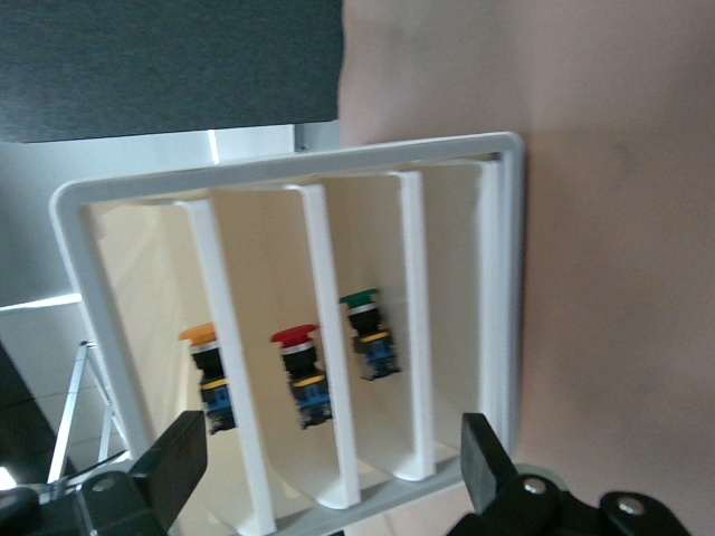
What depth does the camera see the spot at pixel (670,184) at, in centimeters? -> About 21.5 cm.
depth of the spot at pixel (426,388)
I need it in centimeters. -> About 33.0 cm.
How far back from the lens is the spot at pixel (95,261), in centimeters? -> About 23.2 cm.
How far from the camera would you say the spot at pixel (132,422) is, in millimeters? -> About 255 mm.
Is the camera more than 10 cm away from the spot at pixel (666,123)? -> Yes.
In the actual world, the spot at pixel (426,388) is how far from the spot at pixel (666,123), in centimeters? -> About 22.4 cm.
